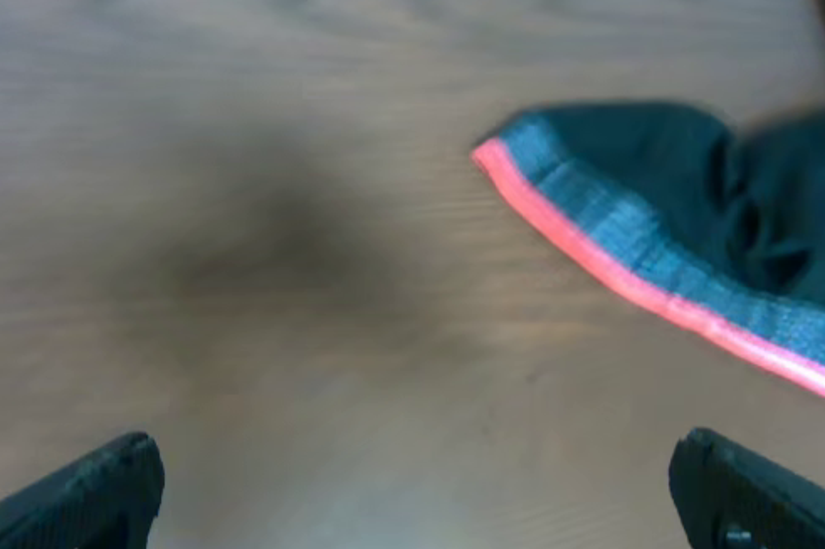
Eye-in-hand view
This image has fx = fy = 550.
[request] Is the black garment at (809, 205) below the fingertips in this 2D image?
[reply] no
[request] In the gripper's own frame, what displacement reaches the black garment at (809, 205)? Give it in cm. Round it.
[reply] right by 28, down by 6, forward by 30
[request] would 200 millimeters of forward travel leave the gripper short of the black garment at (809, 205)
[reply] yes
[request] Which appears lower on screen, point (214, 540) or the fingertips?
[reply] point (214, 540)
